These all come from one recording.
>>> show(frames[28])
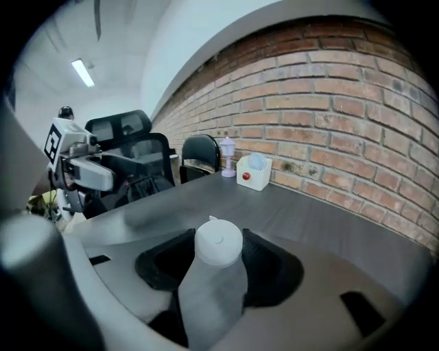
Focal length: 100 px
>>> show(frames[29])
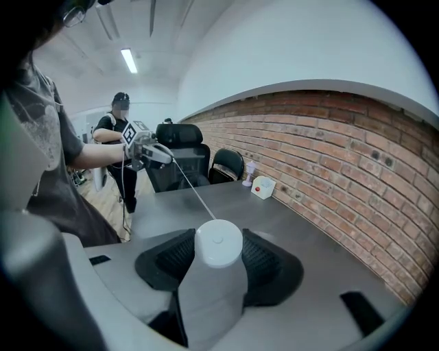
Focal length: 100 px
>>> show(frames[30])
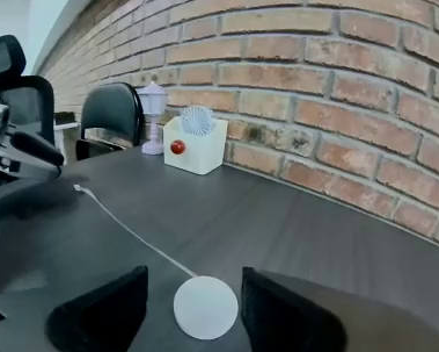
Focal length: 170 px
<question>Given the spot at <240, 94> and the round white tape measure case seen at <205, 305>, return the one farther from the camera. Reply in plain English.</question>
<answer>The spot at <240, 94> is the more distant one.</answer>
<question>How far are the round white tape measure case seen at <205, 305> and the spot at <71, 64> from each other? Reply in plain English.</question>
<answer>I get 1.48 m.</answer>
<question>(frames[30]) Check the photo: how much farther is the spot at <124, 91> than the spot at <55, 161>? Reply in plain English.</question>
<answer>By about 0.31 m.</answer>
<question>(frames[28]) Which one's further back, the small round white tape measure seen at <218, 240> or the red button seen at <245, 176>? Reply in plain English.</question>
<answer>The red button is the more distant one.</answer>
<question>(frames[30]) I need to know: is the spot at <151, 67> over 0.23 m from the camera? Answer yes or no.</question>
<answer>Yes.</answer>
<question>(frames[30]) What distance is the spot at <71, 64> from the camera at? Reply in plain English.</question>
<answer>It's about 0.81 m away.</answer>
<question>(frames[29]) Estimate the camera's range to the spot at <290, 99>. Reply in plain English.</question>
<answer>The camera is 0.46 m from the spot at <290, 99>.</answer>
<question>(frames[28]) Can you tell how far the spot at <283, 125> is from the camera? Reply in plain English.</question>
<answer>Somewhere near 0.33 m.</answer>
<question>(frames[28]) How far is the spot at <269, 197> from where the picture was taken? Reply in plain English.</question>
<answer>I'd estimate 0.34 m.</answer>
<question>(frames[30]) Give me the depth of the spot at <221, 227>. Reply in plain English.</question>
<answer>Roughly 0.23 m.</answer>
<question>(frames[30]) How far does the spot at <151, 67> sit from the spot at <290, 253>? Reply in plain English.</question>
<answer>About 0.60 m, straight-line.</answer>
